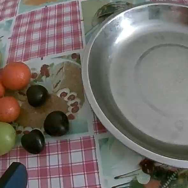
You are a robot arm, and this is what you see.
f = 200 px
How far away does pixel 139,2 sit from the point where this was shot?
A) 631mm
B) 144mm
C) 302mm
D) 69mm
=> C)
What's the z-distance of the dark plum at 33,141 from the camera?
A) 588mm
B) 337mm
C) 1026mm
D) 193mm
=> D)
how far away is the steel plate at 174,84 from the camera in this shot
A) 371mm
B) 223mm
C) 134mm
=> B)
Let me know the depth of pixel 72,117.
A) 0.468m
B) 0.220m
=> B)
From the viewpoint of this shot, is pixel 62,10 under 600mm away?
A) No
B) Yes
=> B)
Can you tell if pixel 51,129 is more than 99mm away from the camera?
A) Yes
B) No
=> A)
